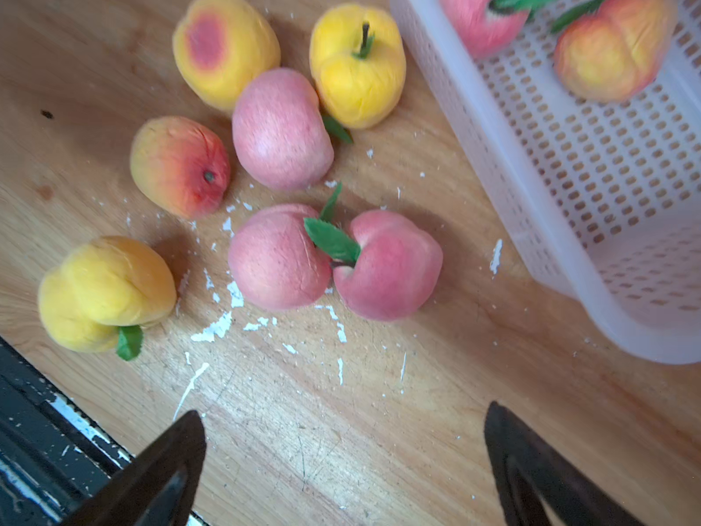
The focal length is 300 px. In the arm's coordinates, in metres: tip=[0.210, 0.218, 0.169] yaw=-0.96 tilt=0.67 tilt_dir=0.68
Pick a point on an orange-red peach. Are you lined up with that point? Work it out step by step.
Orange-red peach: at (177, 159)
Where the gripper would land if lowered vertically: (357, 362)
Error right in the picture ≈ -0.126 m
Error up in the picture ≈ 0.135 m
Picture right, in the arm's axes = (cos(yaw), sin(yaw)) = (cos(-0.96), sin(-0.96)) = (0.574, -0.819)
Picture up, in the arm's axes = (-sin(yaw), cos(yaw)) = (0.819, 0.574)
Move = error right × picture right + error up × picture up = -0.126 × (0.574, -0.819) + 0.135 × (0.819, 0.574) = (0.038, 0.181) m
Goal = tip + move = (0.210, 0.218) + (0.038, 0.181) = (0.248, 0.399) m
Length of the move = √(0.038² + 0.181²) = 0.185 m
Lined up (within 0.02 m)? 0.185 ≥ 0.02, so no
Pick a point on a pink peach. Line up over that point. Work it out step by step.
Pink peach: at (280, 268)
Where the gripper would land if lowered vertically: (357, 362)
Error right in the picture ≈ -0.047 m
Error up in the picture ≈ 0.061 m
Picture right, in the arm's axes = (cos(yaw), sin(yaw)) = (cos(-0.96), sin(-0.96)) = (0.574, -0.819)
Picture up, in the arm's axes = (-sin(yaw), cos(yaw)) = (0.819, 0.574)
Move = error right × picture right + error up × picture up = -0.047 × (0.574, -0.819) + 0.061 × (0.819, 0.574) = (0.023, 0.074) m
Goal = tip + move = (0.210, 0.218) + (0.023, 0.074) = (0.233, 0.292) m
Length of the move = √(0.023² + 0.074²) = 0.077 m
Lined up already (within 0.02 m)? 0.077 ≥ 0.02, so no
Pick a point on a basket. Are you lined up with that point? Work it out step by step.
Basket: at (631, 192)
Where the gripper would land if lowered vertically: (357, 362)
Error right in the picture ≈ 0.230 m
Error up in the picture ≈ 0.133 m
Picture right, in the arm's axes = (cos(yaw), sin(yaw)) = (cos(-0.96), sin(-0.96)) = (0.574, -0.819)
Picture up, in the arm's axes = (-sin(yaw), cos(yaw)) = (0.819, 0.574)
Move = error right × picture right + error up × picture up = 0.230 × (0.574, -0.819) + 0.133 × (0.819, 0.574) = (0.241, -0.112) m
Goal = tip + move = (0.210, 0.218) + (0.241, -0.112) = (0.451, 0.106) m
Length of the move = √(0.241² + (-0.112)²) = 0.266 m
Lined up (within 0.02 m)? 0.266 ≥ 0.02, so no
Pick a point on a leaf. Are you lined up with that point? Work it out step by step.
Leaf: at (131, 336)
Where the gripper would land if lowered vertically: (357, 362)
Error right in the picture ≈ -0.157 m
Error up in the picture ≈ 0.020 m
Picture right, in the arm's axes = (cos(yaw), sin(yaw)) = (cos(-0.96), sin(-0.96)) = (0.574, -0.819)
Picture up, in the arm's axes = (-sin(yaw), cos(yaw)) = (0.819, 0.574)
Move = error right × picture right + error up × picture up = -0.157 × (0.574, -0.819) + 0.020 × (0.819, 0.574) = (-0.074, 0.140) m
Goal = tip + move = (0.210, 0.218) + (-0.074, 0.140) = (0.136, 0.358) m
Length of the move = √((-0.074)² + 0.140²) = 0.158 m
Lined up (within 0.02 m)? 0.158 ≥ 0.02, so no
